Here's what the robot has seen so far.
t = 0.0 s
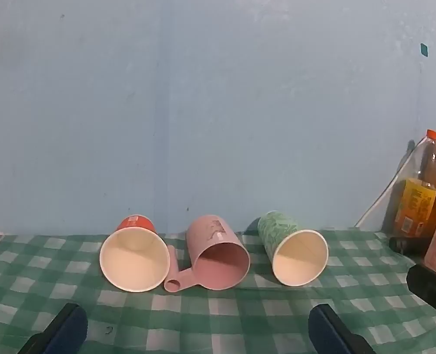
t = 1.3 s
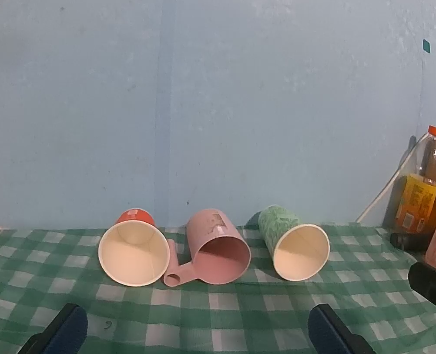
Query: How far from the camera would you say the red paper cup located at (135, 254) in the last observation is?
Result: 34.6 cm
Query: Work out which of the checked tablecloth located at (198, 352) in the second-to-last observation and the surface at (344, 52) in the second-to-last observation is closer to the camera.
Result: the checked tablecloth located at (198, 352) in the second-to-last observation
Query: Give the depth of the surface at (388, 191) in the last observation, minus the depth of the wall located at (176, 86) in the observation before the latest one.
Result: 13.7 cm
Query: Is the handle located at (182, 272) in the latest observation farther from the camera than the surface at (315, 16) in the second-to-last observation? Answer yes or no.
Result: no
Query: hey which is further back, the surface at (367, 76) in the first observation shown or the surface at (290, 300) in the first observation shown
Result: the surface at (367, 76) in the first observation shown
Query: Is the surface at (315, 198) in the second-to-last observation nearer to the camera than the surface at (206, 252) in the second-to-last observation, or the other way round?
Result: the surface at (206, 252) in the second-to-last observation
